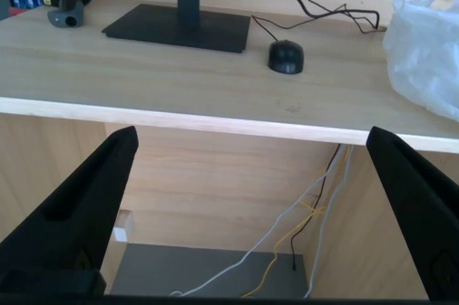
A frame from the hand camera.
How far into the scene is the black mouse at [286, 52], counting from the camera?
Roughly 42.3 centimetres

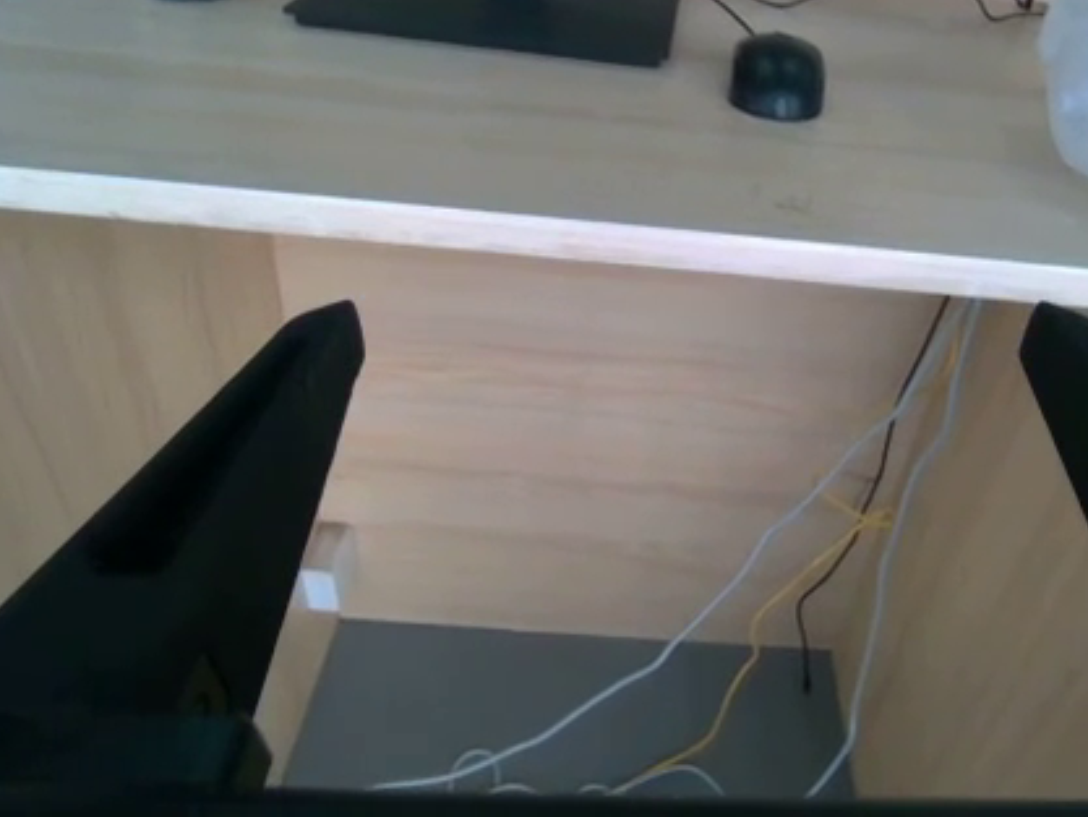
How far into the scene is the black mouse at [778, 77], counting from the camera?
Roughly 45.3 centimetres

